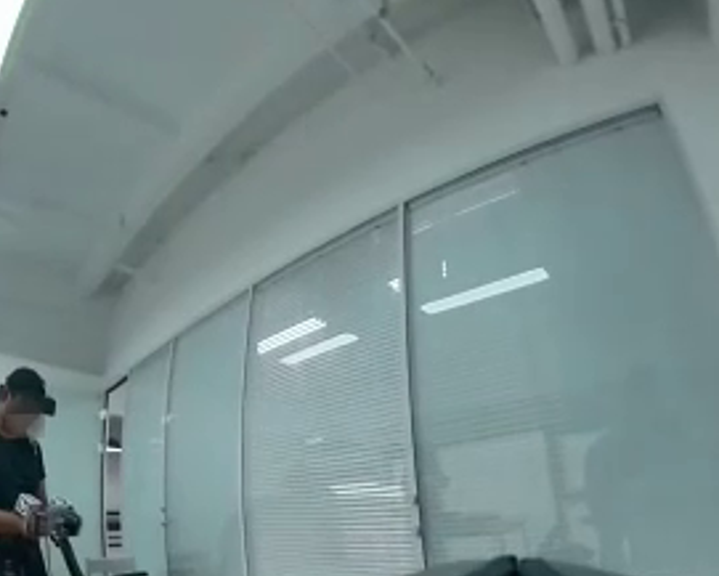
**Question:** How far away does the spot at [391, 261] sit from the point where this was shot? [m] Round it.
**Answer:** 1.7 metres, roughly.

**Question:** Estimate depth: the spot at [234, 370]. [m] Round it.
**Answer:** 2.3 metres or so.

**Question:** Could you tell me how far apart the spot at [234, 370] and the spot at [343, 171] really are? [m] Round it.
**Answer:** approx 1.2 metres

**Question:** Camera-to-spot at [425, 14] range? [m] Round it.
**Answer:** Maybe 2.1 metres.

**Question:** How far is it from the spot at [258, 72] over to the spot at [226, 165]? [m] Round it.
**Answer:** The distance is about 1.0 metres.

